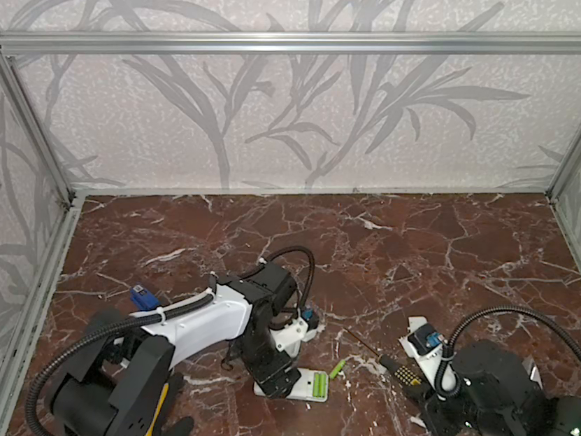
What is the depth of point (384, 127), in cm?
116.2
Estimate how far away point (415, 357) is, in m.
0.682
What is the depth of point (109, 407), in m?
0.500
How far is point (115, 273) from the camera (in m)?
1.103
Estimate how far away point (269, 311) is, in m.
0.734
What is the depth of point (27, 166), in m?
1.142
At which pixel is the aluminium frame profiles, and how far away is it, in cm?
(76, 197), 127.9 cm
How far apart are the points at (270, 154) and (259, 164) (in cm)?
4.3
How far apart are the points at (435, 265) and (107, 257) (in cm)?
71.7
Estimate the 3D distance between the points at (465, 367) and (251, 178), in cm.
79.9
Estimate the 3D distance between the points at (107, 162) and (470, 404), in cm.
97.0
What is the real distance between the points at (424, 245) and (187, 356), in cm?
71.5
